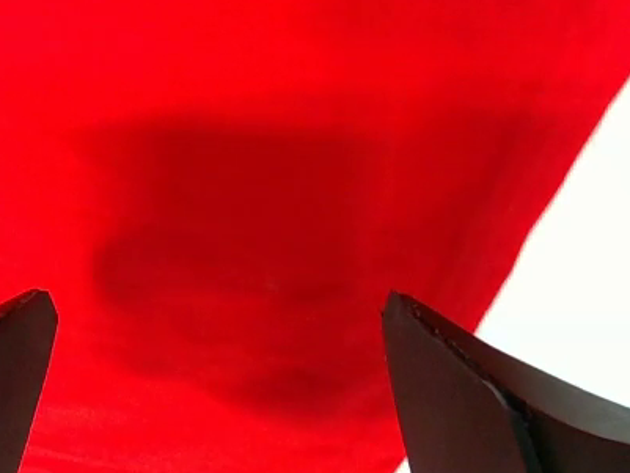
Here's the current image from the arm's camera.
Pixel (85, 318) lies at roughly 17.7 centimetres from the camera.
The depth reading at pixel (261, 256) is 16.3 centimetres.
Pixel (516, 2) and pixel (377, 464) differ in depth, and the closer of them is pixel (516, 2).
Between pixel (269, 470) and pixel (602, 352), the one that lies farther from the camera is pixel (269, 470).
